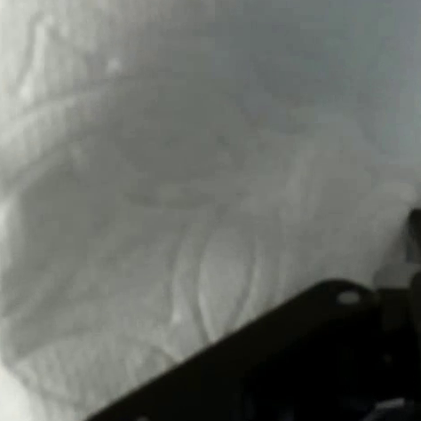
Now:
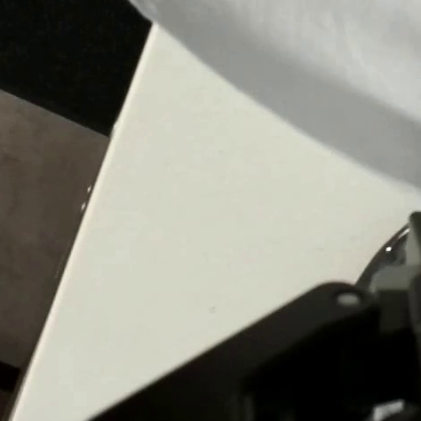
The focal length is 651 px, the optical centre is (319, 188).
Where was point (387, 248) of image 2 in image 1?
out of view
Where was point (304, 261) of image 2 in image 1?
out of view
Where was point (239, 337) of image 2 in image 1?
on the gripper
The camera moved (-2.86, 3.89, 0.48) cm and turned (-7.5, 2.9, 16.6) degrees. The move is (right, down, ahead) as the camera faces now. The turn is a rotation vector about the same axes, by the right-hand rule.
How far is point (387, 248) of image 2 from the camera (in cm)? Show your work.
Same point in image 1: out of view, so can't triangulate
Depth ≈ 23.3 cm
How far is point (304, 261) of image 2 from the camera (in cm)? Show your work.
Same point in image 1: out of view, so can't triangulate
Depth ≈ 24.2 cm
